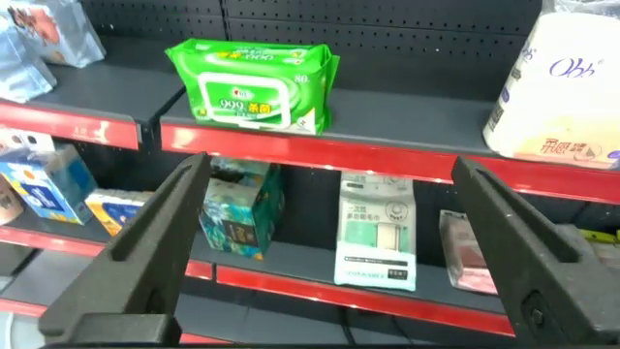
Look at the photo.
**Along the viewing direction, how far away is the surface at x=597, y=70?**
Depth: 31.2 centimeters.

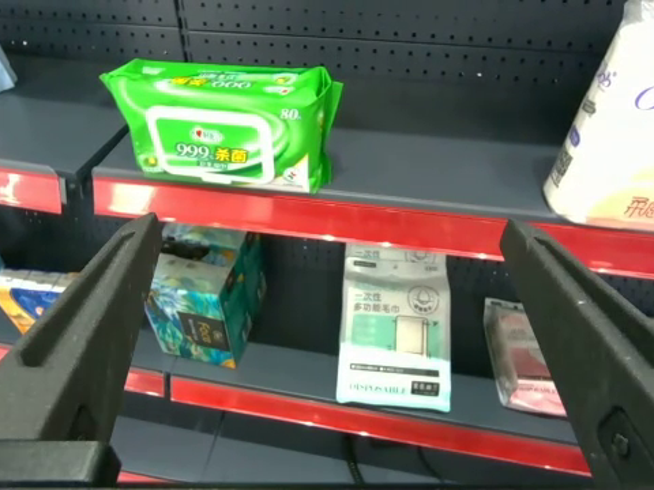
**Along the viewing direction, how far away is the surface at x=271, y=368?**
Depth: 69.1 centimeters.

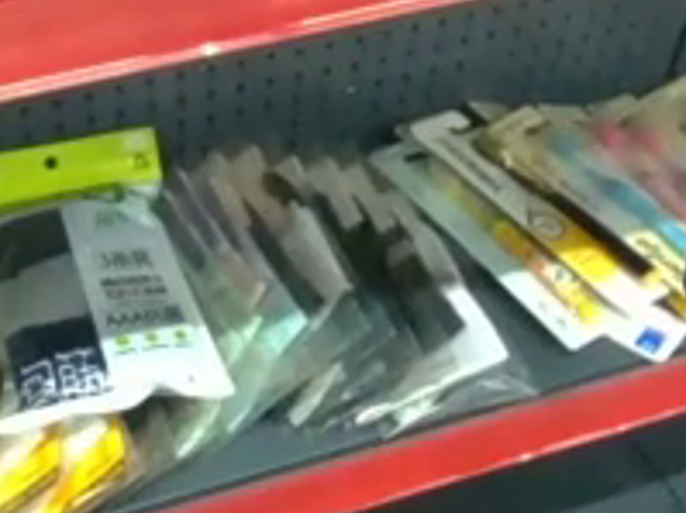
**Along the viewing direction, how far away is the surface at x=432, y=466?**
Depth: 75.7 centimeters.

